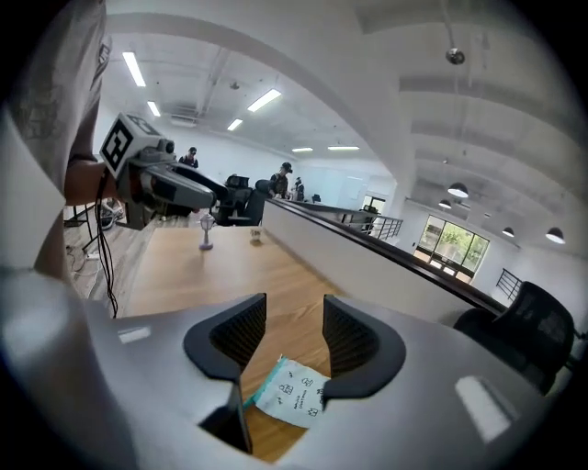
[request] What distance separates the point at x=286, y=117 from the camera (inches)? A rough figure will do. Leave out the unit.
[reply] 167
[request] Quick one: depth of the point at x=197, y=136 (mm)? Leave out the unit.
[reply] 4485
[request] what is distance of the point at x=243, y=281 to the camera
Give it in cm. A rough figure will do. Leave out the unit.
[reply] 54
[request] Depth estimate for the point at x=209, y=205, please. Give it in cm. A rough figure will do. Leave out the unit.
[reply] 16
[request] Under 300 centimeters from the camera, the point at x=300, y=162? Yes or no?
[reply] no
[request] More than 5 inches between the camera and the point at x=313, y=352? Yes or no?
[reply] yes
